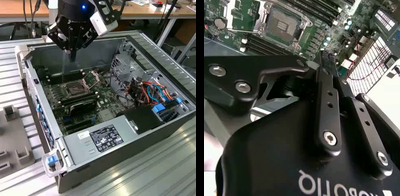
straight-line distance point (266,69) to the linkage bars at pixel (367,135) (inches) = 2.6
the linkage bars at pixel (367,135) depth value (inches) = 3.2
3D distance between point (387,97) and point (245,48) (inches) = 15.0
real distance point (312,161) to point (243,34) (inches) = 13.2
